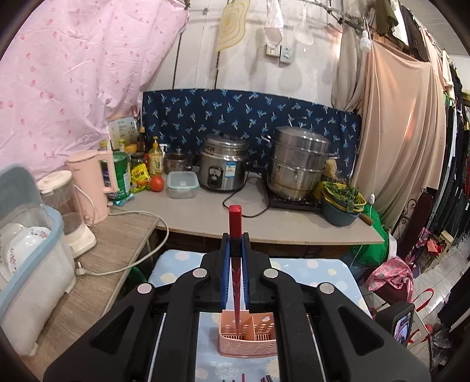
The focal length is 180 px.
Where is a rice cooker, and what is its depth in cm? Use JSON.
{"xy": [222, 167], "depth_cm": 84.0}
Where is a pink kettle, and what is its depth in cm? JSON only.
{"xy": [93, 188], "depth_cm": 47.6}
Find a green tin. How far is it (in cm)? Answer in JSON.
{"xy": [120, 176], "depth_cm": 64.0}
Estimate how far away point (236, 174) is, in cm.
88.6
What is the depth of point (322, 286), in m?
0.061
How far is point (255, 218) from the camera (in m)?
0.751
